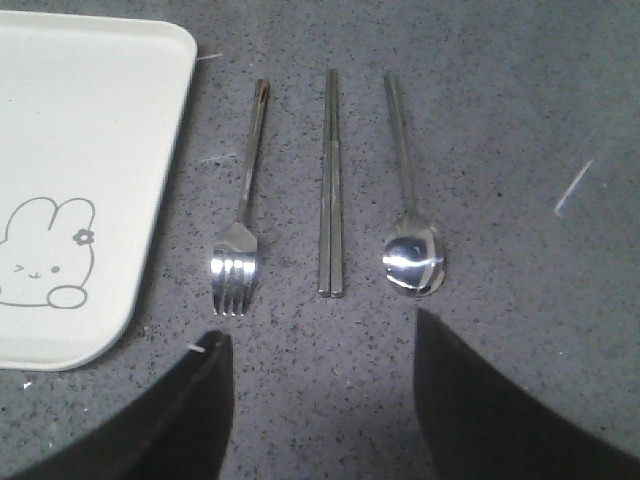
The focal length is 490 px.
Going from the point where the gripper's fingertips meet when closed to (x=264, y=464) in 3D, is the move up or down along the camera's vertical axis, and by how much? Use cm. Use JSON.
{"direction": "down", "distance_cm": 7.7}

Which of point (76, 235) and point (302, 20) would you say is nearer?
point (76, 235)

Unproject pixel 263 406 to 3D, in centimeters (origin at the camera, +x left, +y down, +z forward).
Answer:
(2.6, 8.7, 24.3)

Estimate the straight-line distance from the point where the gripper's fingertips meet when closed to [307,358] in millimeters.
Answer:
145

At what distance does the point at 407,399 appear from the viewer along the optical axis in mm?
248

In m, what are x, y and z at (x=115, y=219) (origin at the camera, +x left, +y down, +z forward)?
(0.120, -0.005, 0.294)

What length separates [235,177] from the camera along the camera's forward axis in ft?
1.042

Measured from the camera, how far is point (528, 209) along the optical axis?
1.035 feet

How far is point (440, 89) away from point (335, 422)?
253mm

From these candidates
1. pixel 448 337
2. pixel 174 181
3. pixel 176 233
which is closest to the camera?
pixel 448 337

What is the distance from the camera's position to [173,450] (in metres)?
0.073

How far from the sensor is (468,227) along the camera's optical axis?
0.306 metres

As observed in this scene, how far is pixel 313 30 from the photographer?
0.402 metres

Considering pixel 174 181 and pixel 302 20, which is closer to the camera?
pixel 174 181

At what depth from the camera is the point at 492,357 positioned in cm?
26.2

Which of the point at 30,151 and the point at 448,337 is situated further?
the point at 30,151

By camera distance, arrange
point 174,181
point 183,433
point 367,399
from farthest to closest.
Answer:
1. point 174,181
2. point 367,399
3. point 183,433

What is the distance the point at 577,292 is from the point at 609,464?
25.2cm

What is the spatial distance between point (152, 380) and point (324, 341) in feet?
0.291

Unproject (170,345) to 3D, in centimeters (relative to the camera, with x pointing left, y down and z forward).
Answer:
(7.6, 6.1, 25.7)

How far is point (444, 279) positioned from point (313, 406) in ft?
0.342

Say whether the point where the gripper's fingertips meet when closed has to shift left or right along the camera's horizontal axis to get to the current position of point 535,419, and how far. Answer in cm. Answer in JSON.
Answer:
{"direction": "right", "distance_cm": 2.9}

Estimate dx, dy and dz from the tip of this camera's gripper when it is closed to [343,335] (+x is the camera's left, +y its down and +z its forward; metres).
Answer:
(-0.011, 0.026, 0.148)

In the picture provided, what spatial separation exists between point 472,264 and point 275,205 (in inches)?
4.89

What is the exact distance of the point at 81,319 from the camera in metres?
0.260

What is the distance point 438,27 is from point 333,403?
0.318 m

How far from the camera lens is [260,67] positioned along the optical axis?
0.375 m
